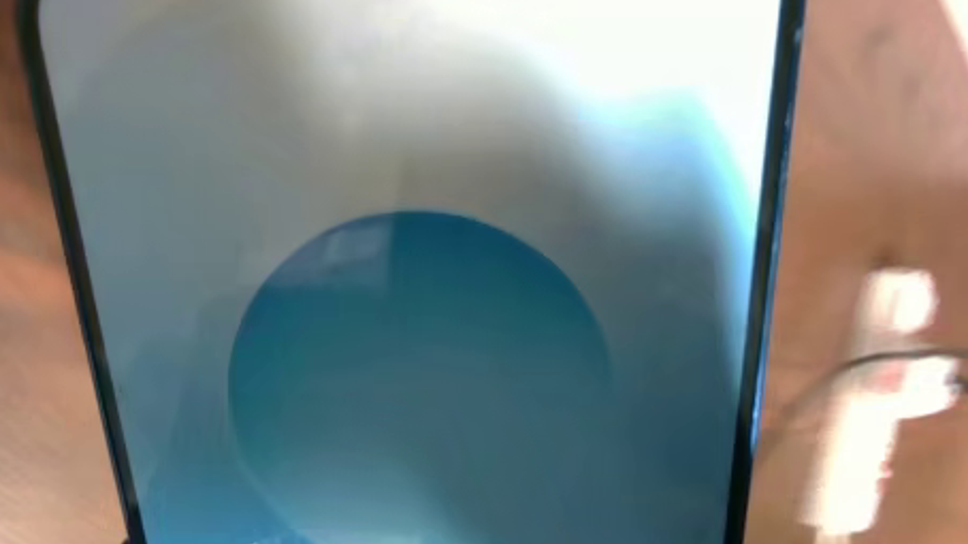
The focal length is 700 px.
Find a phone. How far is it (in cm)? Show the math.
Location: (421, 186)
Edges: (92, 366), (760, 366)
Apparent size = 760 - 92 = 668 px
Real size ≈ 7.8 cm
Depth = focal length * real size / apparent size = 700 * 7.8 / 668 = 8.2 cm
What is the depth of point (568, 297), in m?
0.08
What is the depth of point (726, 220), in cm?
7.6
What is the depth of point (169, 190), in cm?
7.5
